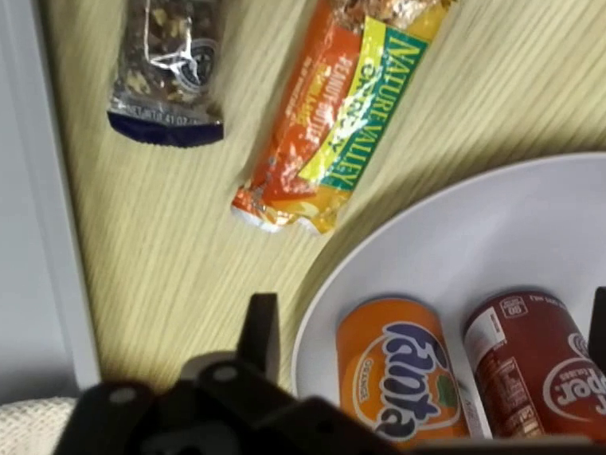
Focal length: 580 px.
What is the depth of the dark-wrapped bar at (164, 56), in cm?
21.1
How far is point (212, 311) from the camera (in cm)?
30.6
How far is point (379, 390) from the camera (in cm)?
25.2
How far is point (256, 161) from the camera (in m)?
0.245
